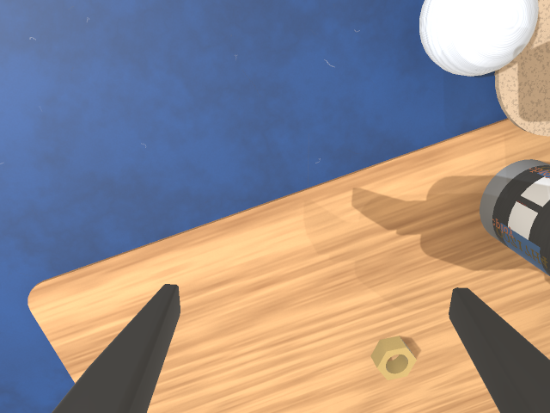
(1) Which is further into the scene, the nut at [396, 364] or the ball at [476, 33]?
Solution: nut
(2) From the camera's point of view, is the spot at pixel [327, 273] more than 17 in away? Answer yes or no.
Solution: No.
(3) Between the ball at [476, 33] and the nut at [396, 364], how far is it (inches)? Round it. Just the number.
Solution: 9
